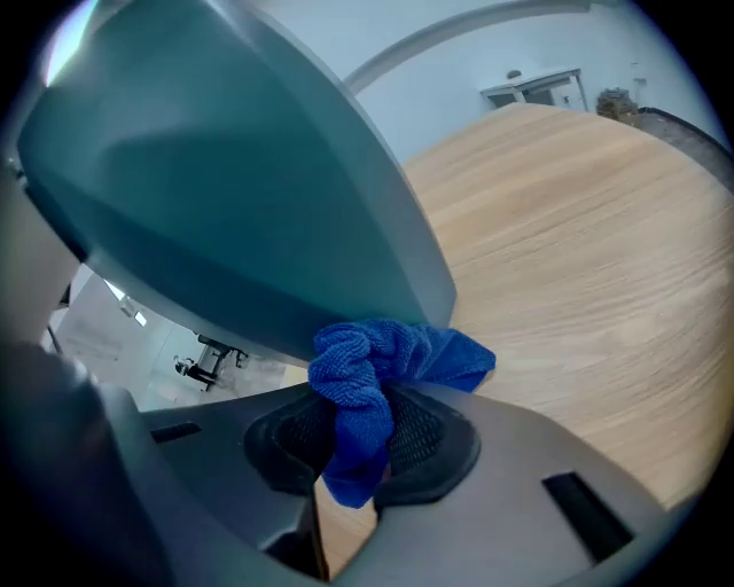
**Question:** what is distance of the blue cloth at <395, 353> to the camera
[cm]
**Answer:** 9.2 cm

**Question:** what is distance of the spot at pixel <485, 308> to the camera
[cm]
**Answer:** 14.8 cm

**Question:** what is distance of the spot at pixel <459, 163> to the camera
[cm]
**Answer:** 32.1 cm

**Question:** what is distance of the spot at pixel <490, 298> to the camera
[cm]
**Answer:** 14.9 cm

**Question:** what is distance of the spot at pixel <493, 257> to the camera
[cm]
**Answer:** 16.6 cm

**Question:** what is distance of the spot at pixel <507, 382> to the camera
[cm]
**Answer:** 10.6 cm

